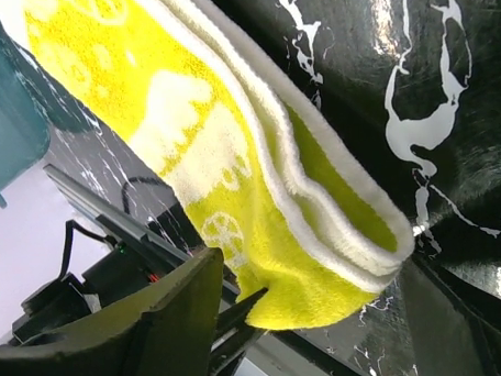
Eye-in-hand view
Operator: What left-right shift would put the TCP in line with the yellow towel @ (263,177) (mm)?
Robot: Left: 15 mm.
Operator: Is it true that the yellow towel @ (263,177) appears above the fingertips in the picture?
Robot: Yes.
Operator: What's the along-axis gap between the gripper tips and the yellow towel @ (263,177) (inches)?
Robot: 0.5 in.
